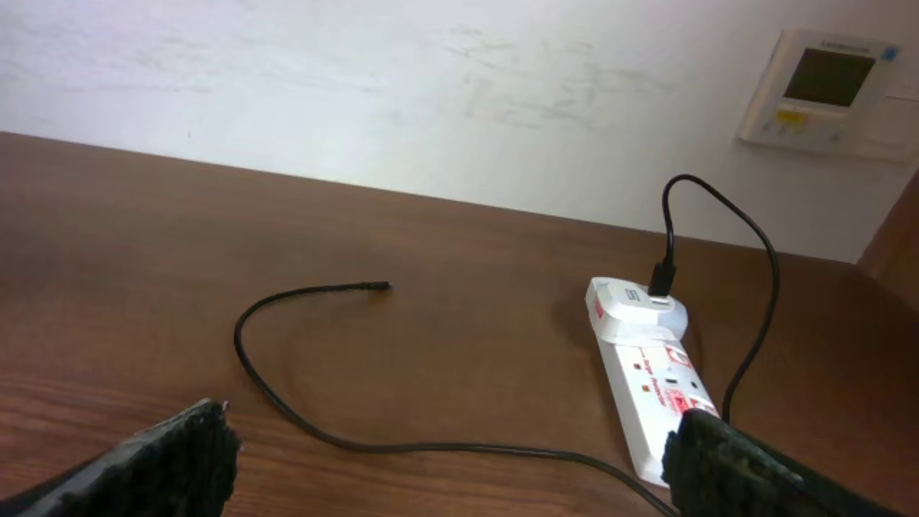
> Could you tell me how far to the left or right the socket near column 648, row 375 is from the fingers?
Estimate: 13.8 centimeters right.
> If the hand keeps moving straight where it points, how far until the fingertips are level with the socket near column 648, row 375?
I'd say 19.8 centimeters.
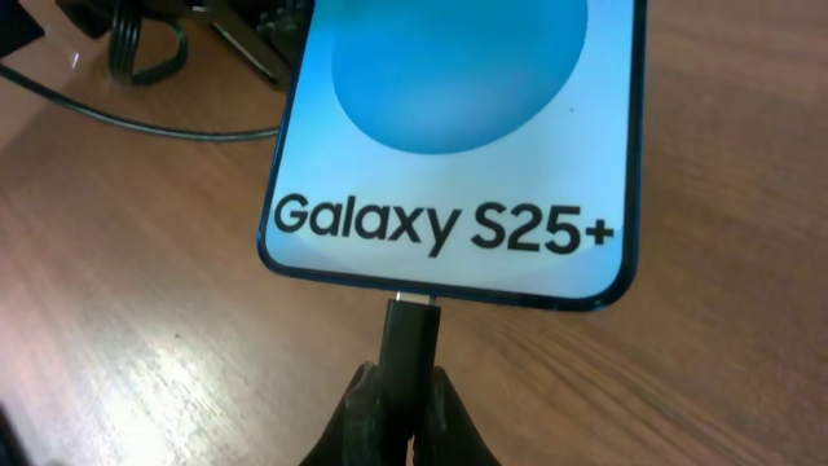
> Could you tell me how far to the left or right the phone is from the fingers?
Estimate: 0.8 centimeters right.
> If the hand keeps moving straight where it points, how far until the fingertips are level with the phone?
I'd say 1.2 centimeters.
